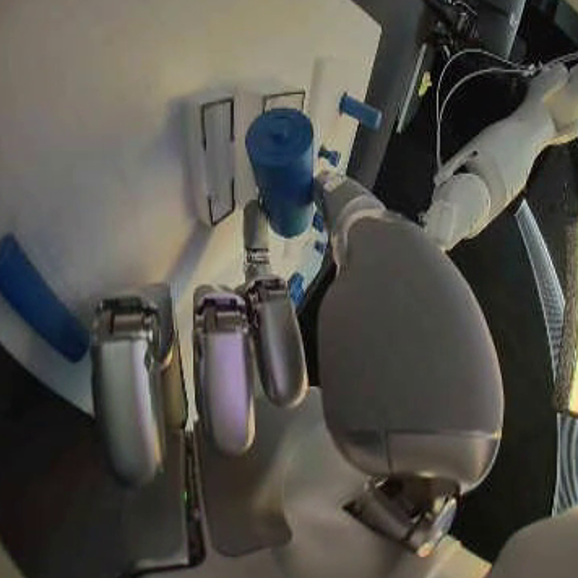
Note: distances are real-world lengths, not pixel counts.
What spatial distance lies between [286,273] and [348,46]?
238 mm

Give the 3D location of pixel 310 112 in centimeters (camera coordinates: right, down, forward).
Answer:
(1.7, -11.9, 16.0)

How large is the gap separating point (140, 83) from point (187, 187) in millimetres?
51

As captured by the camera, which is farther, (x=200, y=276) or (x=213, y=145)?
(x=200, y=276)

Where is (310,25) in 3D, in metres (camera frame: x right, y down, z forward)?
(0.012, -0.147, 0.106)

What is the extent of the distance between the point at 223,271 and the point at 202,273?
23 mm

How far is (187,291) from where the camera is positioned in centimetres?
14.3

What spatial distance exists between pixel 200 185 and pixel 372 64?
0.274m

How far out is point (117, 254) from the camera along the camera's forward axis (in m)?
0.085

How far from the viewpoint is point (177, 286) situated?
0.132 metres

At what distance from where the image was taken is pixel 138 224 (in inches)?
3.52

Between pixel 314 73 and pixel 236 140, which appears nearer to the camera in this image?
pixel 236 140

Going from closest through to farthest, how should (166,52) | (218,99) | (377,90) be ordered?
(166,52)
(218,99)
(377,90)

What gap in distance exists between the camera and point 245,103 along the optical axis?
0.091 metres

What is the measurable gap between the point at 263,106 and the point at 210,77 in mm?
31

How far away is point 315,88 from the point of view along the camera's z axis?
0.148m

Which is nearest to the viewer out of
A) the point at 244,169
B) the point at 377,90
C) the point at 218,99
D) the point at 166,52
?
the point at 166,52

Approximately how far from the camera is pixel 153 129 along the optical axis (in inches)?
2.87

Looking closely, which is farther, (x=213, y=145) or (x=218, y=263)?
(x=218, y=263)

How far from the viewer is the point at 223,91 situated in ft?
0.298

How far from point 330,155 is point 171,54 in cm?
16.6

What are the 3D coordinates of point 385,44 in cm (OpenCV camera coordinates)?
(14.0, -28.9, 21.9)

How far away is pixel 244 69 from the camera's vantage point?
92mm
